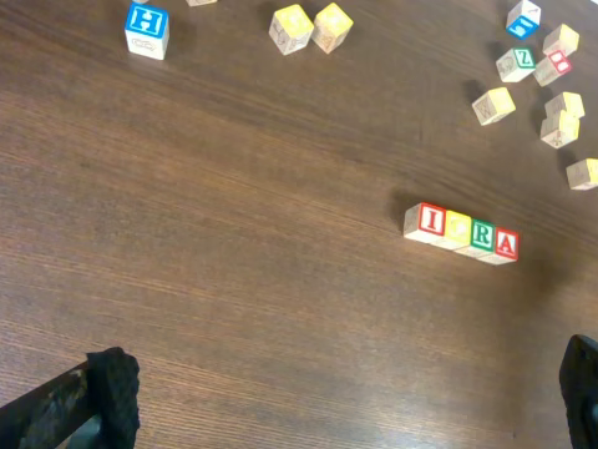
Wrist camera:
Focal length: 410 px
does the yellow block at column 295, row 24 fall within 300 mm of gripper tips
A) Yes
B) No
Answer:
B
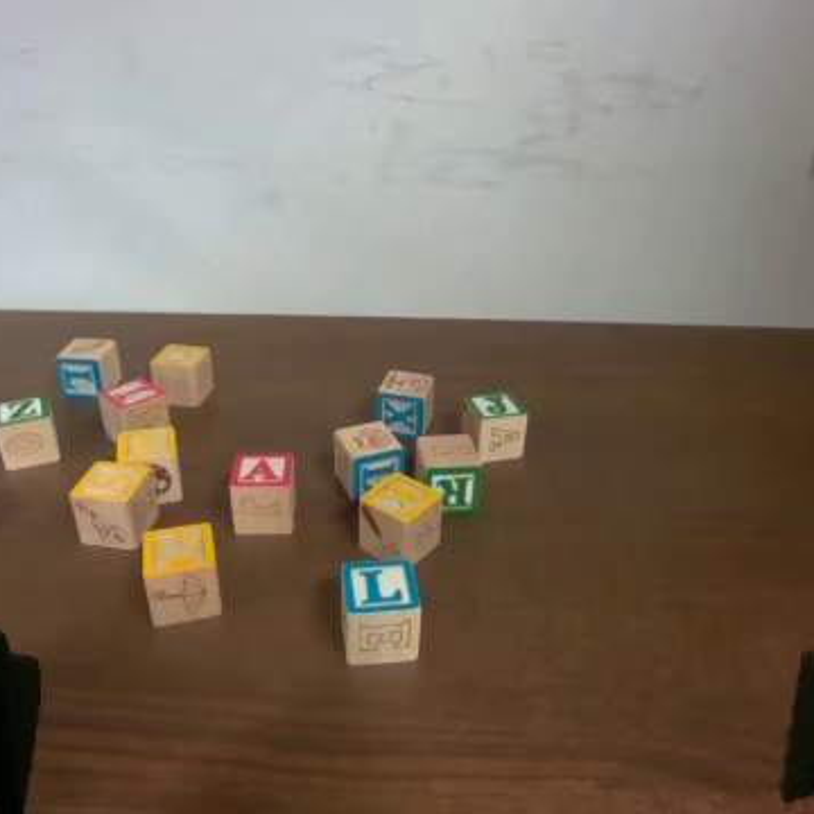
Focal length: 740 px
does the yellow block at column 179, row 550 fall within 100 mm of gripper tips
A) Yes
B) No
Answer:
B
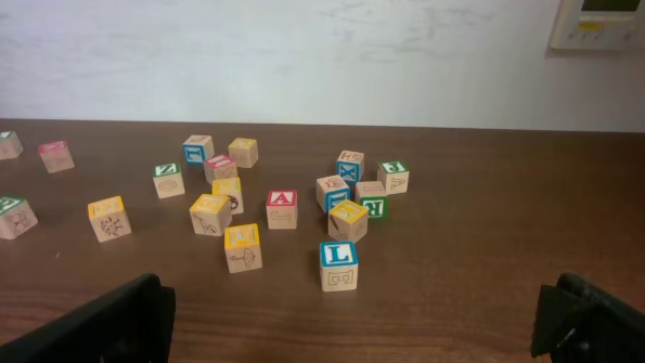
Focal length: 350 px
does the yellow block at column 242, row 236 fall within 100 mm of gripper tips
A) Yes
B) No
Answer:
B
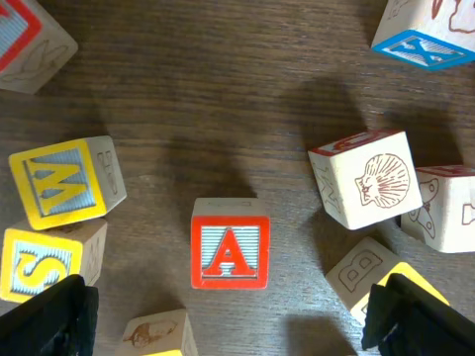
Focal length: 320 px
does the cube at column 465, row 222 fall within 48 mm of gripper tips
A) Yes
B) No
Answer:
B
